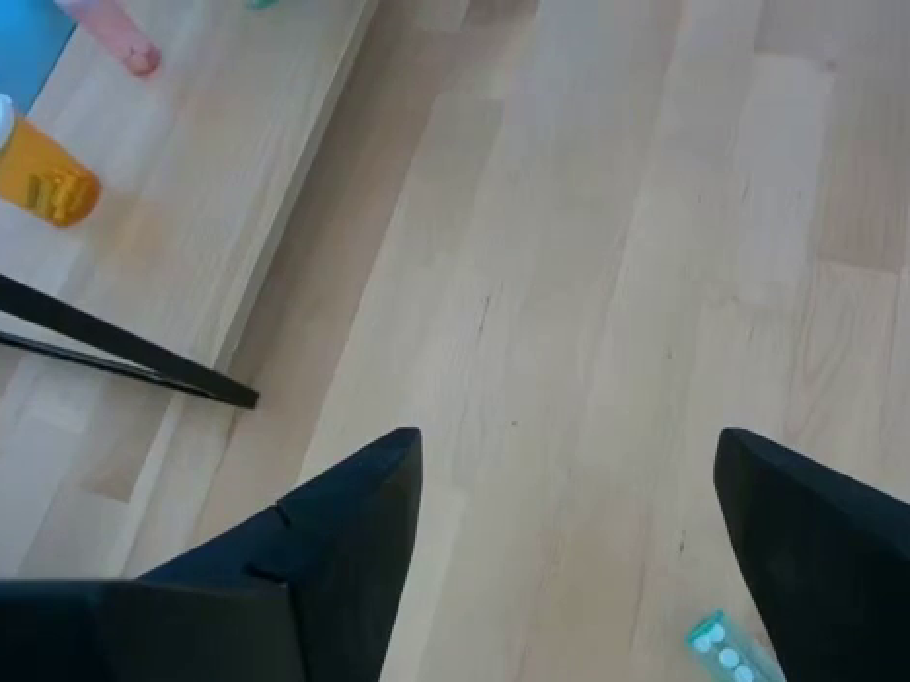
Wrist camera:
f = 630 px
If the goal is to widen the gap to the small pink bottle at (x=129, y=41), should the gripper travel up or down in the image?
Down
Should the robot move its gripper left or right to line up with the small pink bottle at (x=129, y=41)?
Left
